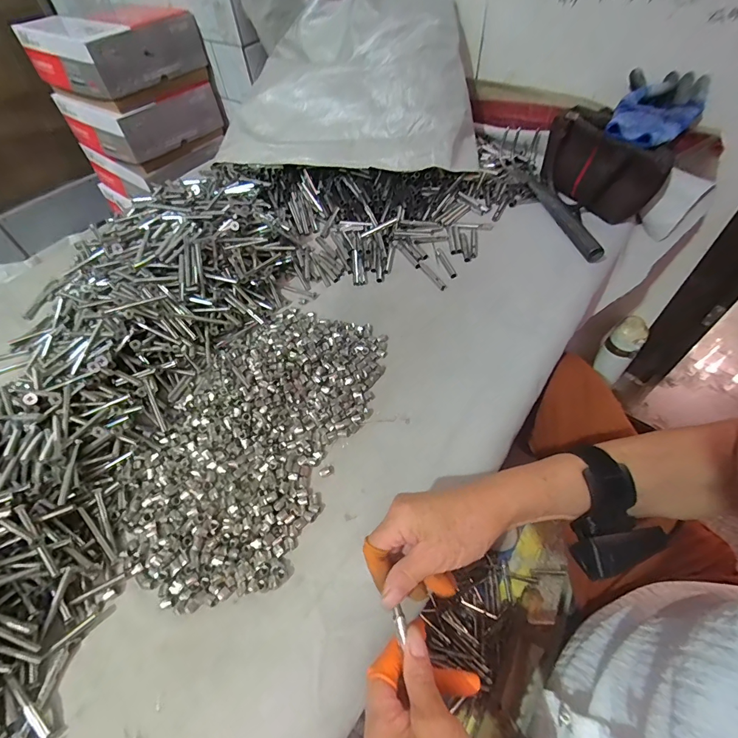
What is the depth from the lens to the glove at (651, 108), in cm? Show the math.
Opposite edges: (612, 111), (703, 111)
Physical size across the line of sight: about 13.8 cm
Size in the image = 703 - 612 = 91 px
Focal length: about 390 px
Depth = focal length * physical size / size in the image = 390 * 13.8 / 91 = 59.1 cm
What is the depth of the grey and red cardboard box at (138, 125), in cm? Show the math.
Opposite edges: (70, 128), (223, 118)
Physical size across the line of sight: about 45.5 cm
Size in the image = sqrt((223 - 70)^2 + (128 - 118)^2) = 153 px
Depth = focal length * physical size / size in the image = 390 * 45.5 / 153 = 116.0 cm
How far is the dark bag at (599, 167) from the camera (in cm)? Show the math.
Opposite edges: (549, 133), (667, 180)
Physical size across the line of sight: about 20.9 cm
Size in the image = sqrt((667 - 549)^2 + (180 - 133)^2) = 127 px
Depth = focal length * physical size / size in the image = 390 * 20.9 / 127 = 64.2 cm
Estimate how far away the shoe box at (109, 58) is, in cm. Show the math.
Opposite edges: (31, 63), (203, 42)
Physical size across the line of sight: about 46.6 cm
Size in the image = sqrt((203 - 31)^2 + (63 - 42)^2) = 173 px
Depth = focal length * physical size / size in the image = 390 * 46.6 / 173 = 105.1 cm
